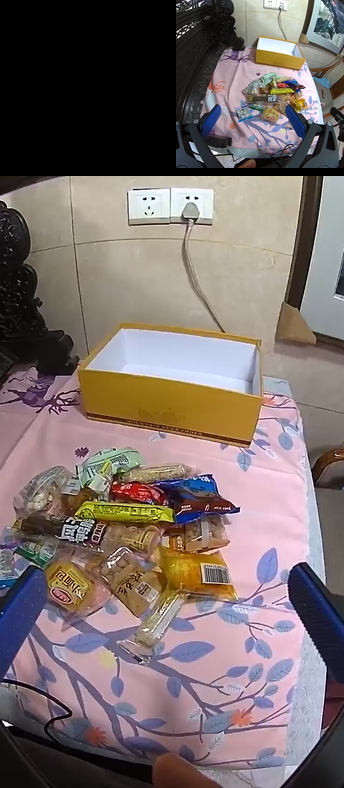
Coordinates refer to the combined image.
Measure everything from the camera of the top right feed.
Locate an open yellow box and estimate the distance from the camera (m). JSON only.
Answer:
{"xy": [279, 60], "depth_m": 0.482}

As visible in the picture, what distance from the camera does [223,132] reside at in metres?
0.283

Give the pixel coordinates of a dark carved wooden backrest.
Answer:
(181, 58)

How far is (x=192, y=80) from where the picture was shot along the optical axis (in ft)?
0.902

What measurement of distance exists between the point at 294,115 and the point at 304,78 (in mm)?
501

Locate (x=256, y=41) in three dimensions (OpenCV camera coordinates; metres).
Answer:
(-0.029, -0.371, 0.626)

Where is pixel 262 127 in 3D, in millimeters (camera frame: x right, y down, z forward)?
(16, 198, 323)

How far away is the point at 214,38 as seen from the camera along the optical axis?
41.6 cm

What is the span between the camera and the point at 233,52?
59.2cm

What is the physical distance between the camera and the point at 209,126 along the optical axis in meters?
0.069

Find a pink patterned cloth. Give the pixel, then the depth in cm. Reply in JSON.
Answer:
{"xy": [231, 80], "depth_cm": 44.4}

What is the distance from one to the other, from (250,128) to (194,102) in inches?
11.07

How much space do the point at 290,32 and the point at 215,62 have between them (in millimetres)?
629

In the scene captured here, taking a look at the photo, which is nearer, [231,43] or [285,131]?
[285,131]

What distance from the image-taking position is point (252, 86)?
1.248ft

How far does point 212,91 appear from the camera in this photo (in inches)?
15.04

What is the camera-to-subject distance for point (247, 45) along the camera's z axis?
0.662 metres

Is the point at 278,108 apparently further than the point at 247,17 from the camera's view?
No

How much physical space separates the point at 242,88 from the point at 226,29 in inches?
17.48

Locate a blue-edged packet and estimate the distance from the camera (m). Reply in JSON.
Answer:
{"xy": [243, 114], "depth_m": 0.329}
